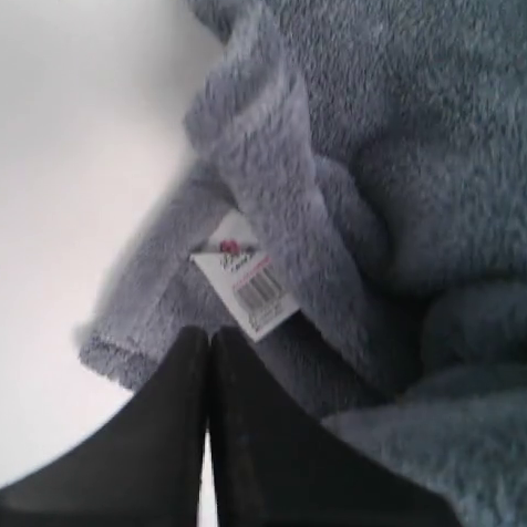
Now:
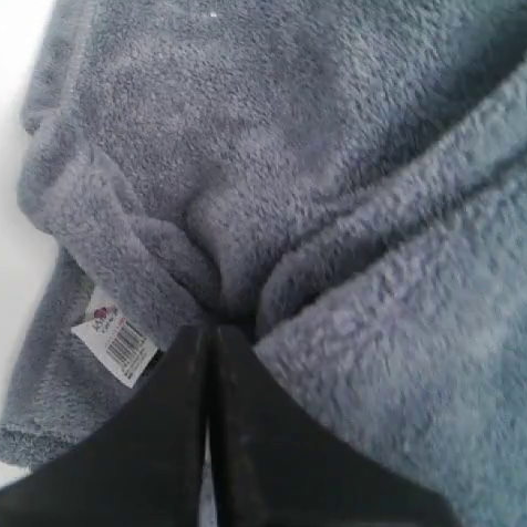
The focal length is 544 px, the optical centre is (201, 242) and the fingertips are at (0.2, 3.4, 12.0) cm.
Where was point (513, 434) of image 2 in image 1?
out of view
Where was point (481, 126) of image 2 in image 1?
out of view
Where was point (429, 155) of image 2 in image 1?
out of view
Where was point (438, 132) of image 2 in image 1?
out of view
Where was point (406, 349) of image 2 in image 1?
out of view
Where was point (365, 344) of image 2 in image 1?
out of view
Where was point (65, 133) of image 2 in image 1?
[271, 44]
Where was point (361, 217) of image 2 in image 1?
out of view
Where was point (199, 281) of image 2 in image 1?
[366, 247]
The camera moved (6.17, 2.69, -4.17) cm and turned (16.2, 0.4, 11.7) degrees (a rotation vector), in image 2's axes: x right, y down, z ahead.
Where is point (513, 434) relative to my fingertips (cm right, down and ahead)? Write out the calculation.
Match in image 1: out of view, so can't triangulate
Depth ≈ 13.7 cm
Right of the camera ≈ 7.7 cm
Down from the camera ≈ 4.8 cm
Offset = (right, down, depth) − fingertips = (7.7, 4.8, 13.7) − (0.2, 3.4, 12.0) = (7.5, 1.4, 1.7) cm
Between the fingers? no
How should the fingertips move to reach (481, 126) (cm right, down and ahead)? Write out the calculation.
Match in image 1: out of view, so can't triangulate
Depth ≈ 12.8 cm
Right of the camera = (x − centre x) × depth / focal length = (481 − 201) × 12.8 / 544 = 6.6 cm
Down from the camera = (y − centre y) × depth / focal length = (126 − 242) × 12.8 / 544 = -2.7 cm
Offset = (right, down, depth) − fingertips = (6.6, -2.7, 12.8) − (0.2, 3.4, 12.0) = (6.4, -6.1, 0.8) cm
Between the fingers? no
